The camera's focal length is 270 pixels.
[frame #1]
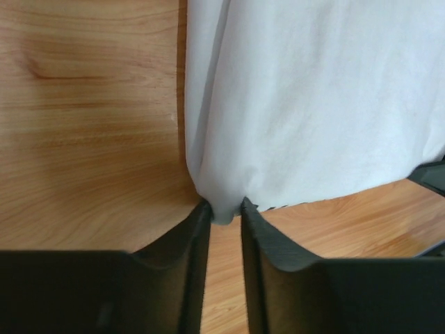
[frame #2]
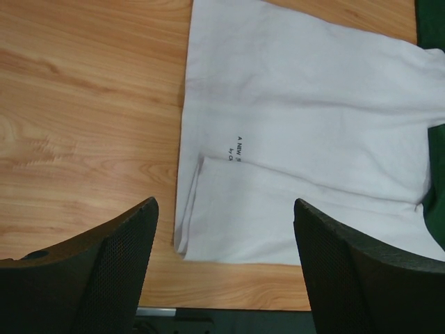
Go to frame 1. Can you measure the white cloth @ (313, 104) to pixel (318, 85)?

1.1 centimetres

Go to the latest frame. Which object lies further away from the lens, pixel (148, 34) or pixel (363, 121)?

Pixel (363, 121)

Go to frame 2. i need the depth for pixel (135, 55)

31.1 centimetres

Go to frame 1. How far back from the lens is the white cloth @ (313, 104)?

15.0 centimetres

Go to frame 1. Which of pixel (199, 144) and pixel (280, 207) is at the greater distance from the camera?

Pixel (280, 207)

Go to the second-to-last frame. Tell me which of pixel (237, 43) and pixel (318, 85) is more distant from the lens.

Pixel (318, 85)

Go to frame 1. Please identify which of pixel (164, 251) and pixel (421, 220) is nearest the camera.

Pixel (164, 251)

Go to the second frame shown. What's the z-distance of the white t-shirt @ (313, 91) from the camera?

37.9 centimetres

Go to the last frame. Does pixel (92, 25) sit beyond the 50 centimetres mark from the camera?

No

